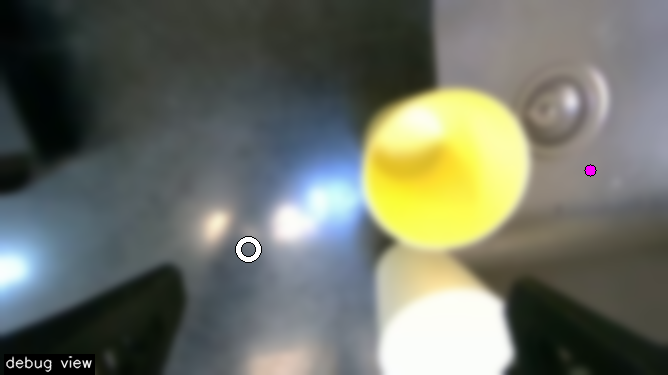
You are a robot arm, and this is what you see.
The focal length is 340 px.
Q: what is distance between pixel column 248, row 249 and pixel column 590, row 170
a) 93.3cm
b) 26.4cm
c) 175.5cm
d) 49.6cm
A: b) 26.4cm
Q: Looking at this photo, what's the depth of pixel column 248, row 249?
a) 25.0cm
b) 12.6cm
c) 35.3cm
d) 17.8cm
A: a) 25.0cm
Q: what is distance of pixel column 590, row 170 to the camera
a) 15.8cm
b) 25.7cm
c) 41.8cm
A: b) 25.7cm
